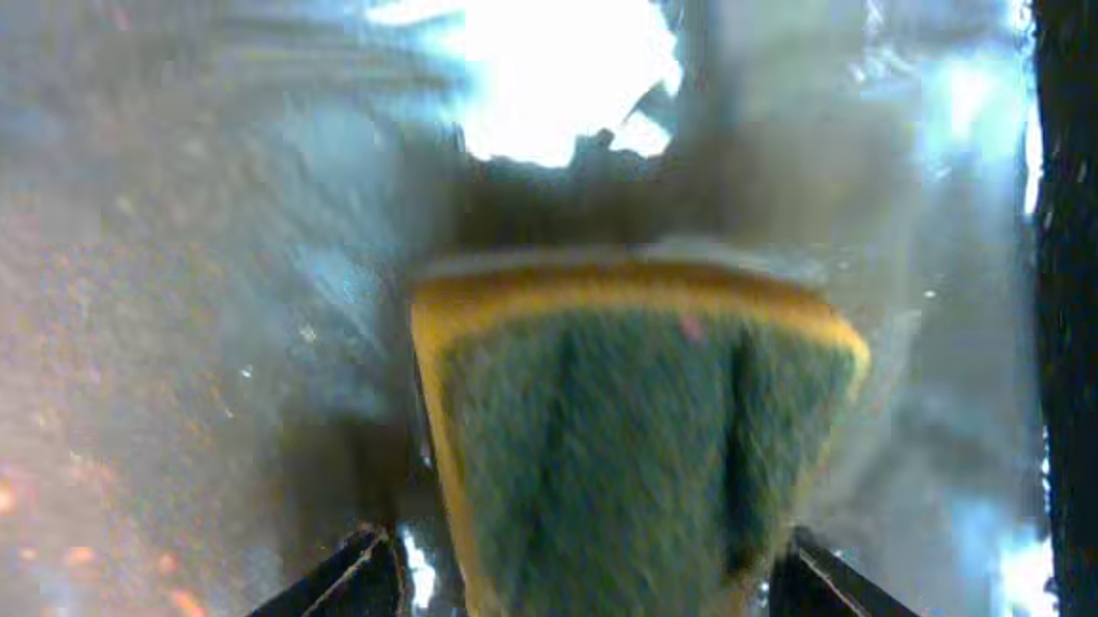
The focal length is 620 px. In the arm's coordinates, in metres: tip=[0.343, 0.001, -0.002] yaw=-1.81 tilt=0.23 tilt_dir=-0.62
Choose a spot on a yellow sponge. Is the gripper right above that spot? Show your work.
Yellow sponge: at (633, 456)
Going straight down, the gripper lands at: (580, 565)
Offset right in the picture ≈ 0.005 m
Offset up in the picture ≈ 0.025 m
Picture right, in the arm's axes = (cos(yaw), sin(yaw)) = (cos(-1.81), sin(-1.81)) = (-0.237, -0.972)
Picture up, in the arm's axes = (-sin(yaw), cos(yaw)) = (0.972, -0.237)
Move = offset right × picture right + offset up × picture up = 0.005 × (-0.237, -0.972) + 0.025 × (0.972, -0.237) = (0.023, -0.011) m
Goal = tip + move = (0.343, 0.001) + (0.023, -0.011) = (0.366, -0.010) m
Distance to move = √(0.023² + (-0.011)²) = 0.025 m
Lined up (within 0.02 m)? 0.025 ≥ 0.02, so no
